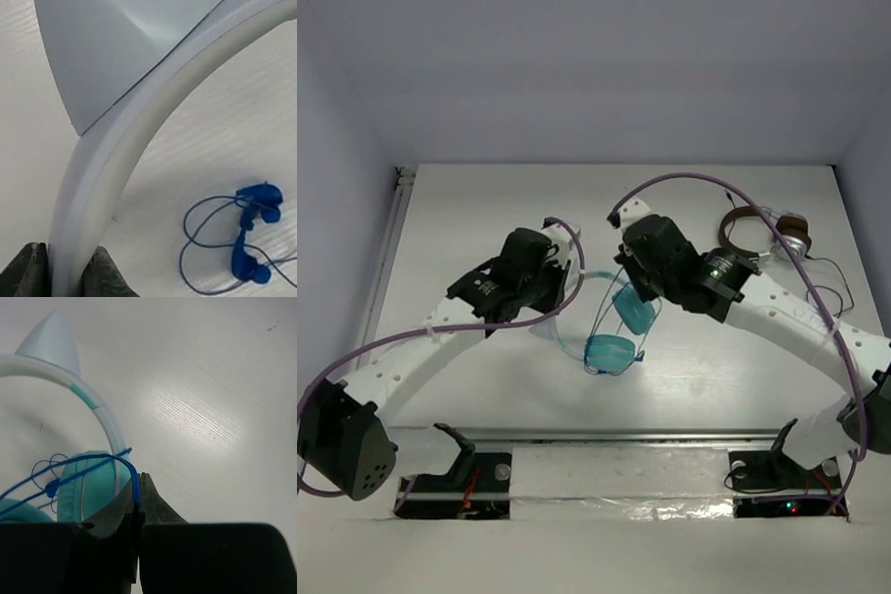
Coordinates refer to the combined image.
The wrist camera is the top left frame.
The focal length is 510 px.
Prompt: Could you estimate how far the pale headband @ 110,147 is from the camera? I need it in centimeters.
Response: Somewhere near 11.9 centimeters.

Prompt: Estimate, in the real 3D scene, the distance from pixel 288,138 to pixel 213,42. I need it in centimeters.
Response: It's about 21.1 centimeters.

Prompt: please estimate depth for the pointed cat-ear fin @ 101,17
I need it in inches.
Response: I'd estimate 4.8 inches.

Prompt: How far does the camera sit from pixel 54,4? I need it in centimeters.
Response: I'd say 12.7 centimeters.

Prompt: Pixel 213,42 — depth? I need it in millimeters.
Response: The depth is 118 millimeters.

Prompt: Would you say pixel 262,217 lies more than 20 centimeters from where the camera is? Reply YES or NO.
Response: YES

